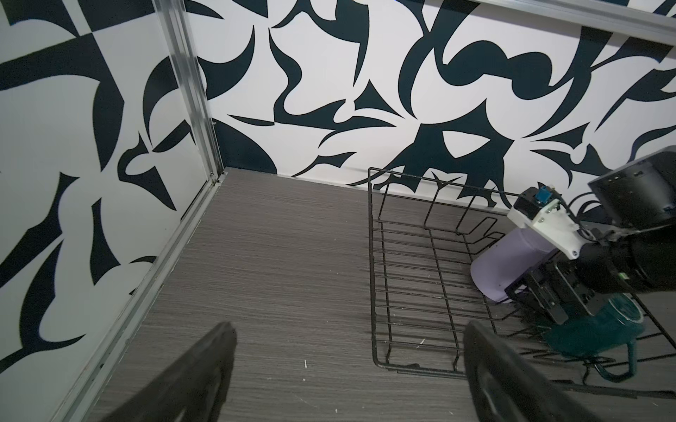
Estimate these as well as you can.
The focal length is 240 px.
Give me the depth of point <253, 66>. Answer in cm. Number only.

43.9

Quick one: depth of point <280, 249>? Answer in cm. Number only.

44.6

From where the camera stands, is point <571, 407> or point <105, 138> closer?

point <571, 407>

How distant is point <571, 407> from point <253, 66>? Answer in cm. Number only.

52.8

